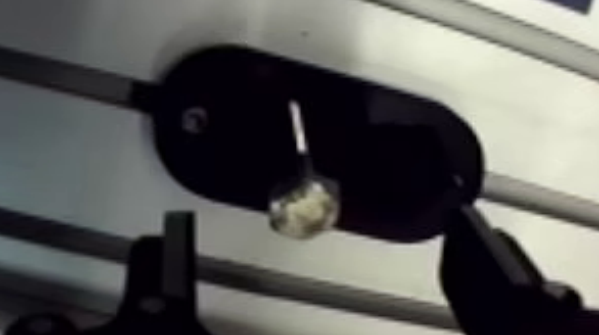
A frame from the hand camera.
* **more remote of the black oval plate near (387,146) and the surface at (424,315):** surface at (424,315)
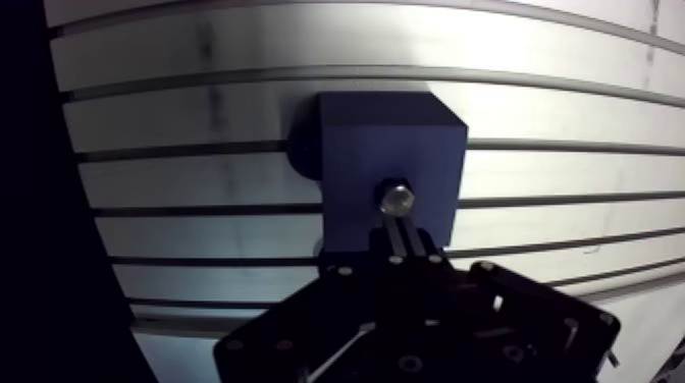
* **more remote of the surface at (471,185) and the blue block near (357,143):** surface at (471,185)
